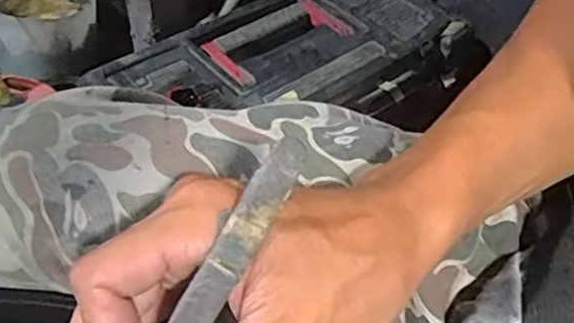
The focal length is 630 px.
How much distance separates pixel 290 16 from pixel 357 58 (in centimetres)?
9.9

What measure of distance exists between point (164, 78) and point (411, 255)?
0.41 m

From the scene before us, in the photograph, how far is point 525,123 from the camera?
27.6 cm

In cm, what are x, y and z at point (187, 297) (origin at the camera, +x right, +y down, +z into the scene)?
(-3.4, 4.6, 21.0)

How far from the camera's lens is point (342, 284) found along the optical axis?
0.22 meters

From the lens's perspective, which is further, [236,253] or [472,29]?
[472,29]

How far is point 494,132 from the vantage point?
0.27 meters

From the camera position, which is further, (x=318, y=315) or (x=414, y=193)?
(x=414, y=193)

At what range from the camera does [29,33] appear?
2.385 feet

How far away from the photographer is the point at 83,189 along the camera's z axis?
0.851 feet

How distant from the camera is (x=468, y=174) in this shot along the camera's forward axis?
10.10 inches

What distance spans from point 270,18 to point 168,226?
50.8cm

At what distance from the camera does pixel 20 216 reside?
25.2 cm

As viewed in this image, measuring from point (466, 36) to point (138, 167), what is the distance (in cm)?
53.3

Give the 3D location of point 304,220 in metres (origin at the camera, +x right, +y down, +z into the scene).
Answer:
(0.006, 0.021, 0.221)

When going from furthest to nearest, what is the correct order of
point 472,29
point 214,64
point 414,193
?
point 472,29 > point 214,64 > point 414,193

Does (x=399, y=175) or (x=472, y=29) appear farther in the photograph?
(x=472, y=29)

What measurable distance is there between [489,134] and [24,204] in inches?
7.70

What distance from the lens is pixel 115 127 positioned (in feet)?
0.92

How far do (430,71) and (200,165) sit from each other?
0.47 m

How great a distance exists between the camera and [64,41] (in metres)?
0.76

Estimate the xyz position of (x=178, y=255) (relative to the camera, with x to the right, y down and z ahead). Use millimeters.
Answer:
(-37, 32, 208)

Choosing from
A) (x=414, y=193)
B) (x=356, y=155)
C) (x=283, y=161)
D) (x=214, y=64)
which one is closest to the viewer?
(x=283, y=161)
